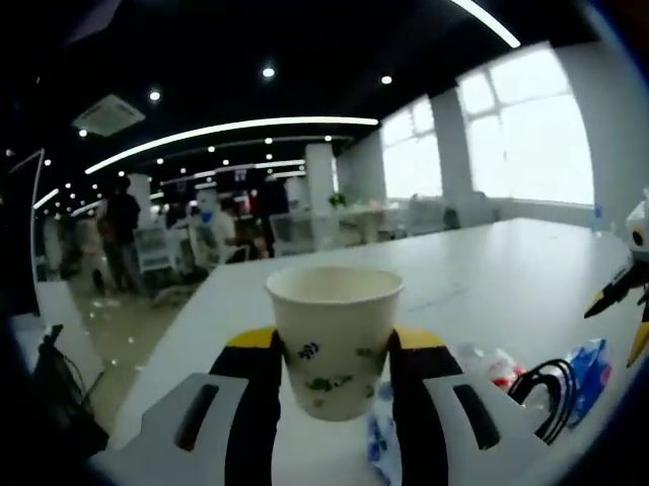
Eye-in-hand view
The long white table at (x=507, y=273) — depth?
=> 18.3 in
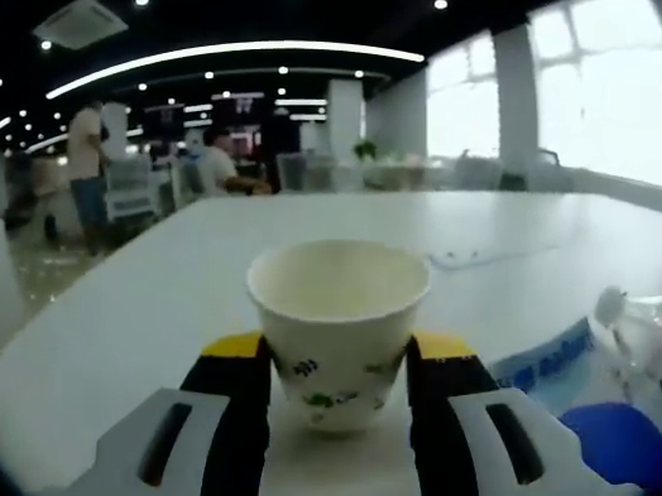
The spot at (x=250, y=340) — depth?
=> 4.0 in
